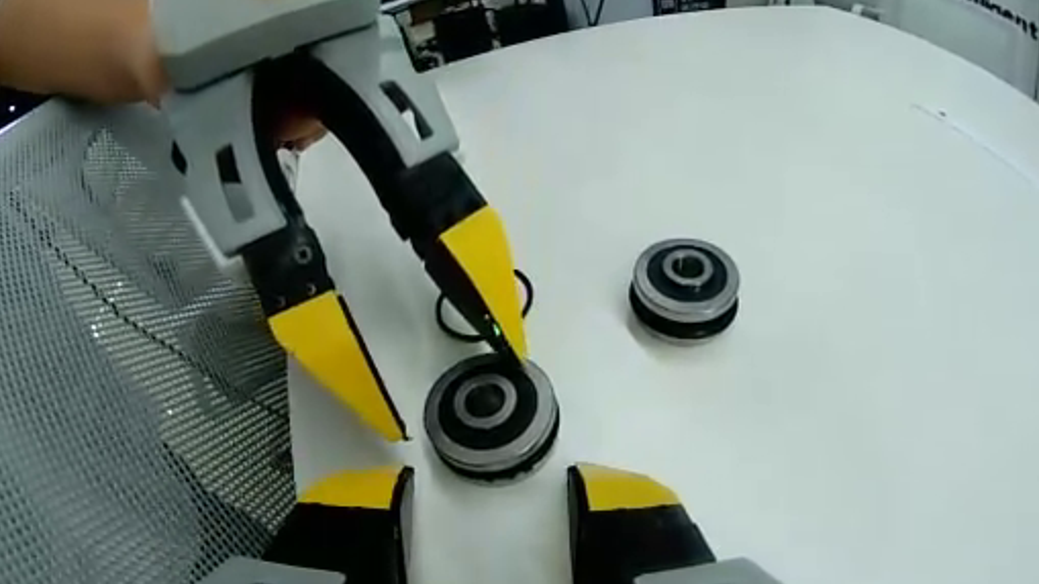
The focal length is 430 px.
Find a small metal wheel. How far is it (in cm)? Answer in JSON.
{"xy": [490, 407], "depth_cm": 12.4}
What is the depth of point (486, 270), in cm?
12.9
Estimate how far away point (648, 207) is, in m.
0.21
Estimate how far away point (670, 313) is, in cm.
13.8
